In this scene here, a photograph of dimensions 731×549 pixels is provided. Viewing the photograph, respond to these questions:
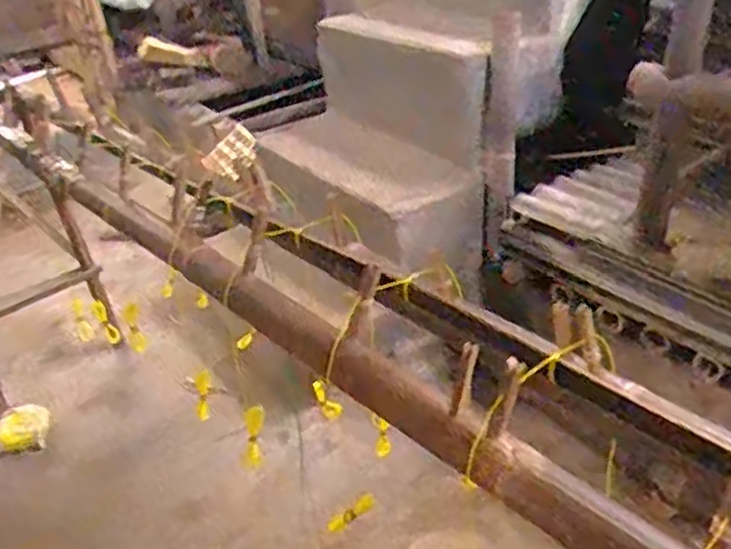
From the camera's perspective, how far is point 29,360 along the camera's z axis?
80.58 inches

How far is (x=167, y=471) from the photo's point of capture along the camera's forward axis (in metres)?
1.767

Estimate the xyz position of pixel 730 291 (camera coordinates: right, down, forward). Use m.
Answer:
(0.767, 0.035, 1.549)

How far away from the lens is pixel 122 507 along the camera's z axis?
1667 millimetres

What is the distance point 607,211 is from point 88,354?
141.9cm

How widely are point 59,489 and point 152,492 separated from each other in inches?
7.99

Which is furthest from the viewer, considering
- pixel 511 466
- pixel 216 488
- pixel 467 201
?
pixel 467 201

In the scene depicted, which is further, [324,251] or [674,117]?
[674,117]

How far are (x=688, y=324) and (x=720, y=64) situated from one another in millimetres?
555

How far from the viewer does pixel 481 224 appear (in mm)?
2148

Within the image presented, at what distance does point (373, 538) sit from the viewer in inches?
65.41

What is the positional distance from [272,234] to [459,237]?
1.353 m

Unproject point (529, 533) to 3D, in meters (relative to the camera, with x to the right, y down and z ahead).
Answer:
(0.340, 0.537, 1.528)

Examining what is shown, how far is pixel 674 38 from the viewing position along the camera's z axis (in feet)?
4.701

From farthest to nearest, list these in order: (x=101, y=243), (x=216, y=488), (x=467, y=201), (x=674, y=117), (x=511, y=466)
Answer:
1. (x=101, y=243)
2. (x=467, y=201)
3. (x=216, y=488)
4. (x=674, y=117)
5. (x=511, y=466)

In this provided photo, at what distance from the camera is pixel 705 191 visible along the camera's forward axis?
1.562 meters

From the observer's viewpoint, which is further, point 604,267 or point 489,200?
point 489,200

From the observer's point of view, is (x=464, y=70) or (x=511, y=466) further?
(x=464, y=70)

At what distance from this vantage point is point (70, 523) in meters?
1.606

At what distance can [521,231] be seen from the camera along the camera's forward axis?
1.897m

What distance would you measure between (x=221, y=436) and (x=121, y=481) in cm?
26.1

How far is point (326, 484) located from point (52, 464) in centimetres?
62.8

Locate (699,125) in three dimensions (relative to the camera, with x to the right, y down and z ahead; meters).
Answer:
(0.697, -0.310, 1.536)
